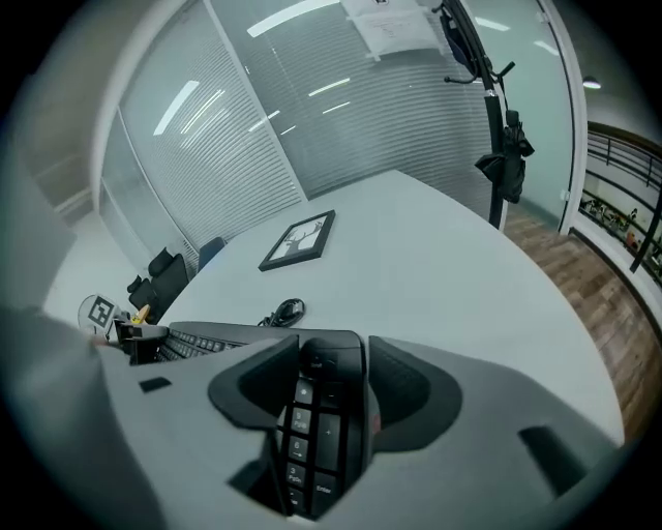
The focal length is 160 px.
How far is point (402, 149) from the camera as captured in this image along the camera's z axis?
0.560 metres

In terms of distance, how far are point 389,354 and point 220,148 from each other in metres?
1.037

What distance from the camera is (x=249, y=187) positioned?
29.16 inches

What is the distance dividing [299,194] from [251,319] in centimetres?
66.3

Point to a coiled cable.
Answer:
(281, 311)

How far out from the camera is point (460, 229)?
0.585ft

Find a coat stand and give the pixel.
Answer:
(495,130)

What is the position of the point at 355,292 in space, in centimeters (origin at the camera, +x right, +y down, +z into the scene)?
(2.7, 3.7, 17.7)

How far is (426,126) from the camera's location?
477 millimetres

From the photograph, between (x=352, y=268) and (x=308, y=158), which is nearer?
(x=352, y=268)

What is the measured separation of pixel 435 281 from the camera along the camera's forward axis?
0.141 m

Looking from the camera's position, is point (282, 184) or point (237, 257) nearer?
point (237, 257)

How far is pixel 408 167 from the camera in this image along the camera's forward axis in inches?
23.72

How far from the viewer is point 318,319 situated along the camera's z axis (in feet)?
0.551

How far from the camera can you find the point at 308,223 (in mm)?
425

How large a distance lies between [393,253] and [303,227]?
0.281 metres

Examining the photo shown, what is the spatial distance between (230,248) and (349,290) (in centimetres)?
73.8

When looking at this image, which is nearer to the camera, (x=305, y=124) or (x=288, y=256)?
(x=288, y=256)

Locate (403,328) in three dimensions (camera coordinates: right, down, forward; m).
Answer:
(0.062, 0.059, 0.121)
